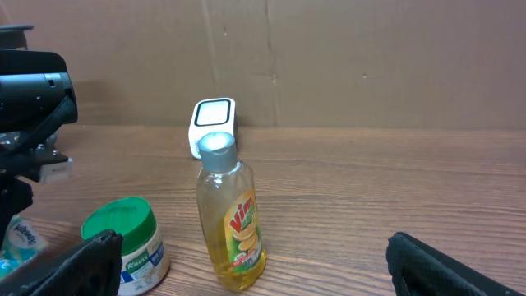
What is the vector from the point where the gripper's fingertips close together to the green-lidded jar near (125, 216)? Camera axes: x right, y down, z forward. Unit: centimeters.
(-13.1, 3.3, 16.2)
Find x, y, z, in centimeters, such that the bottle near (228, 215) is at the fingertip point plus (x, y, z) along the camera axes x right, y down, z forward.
(-2.7, 2.3, 13.3)
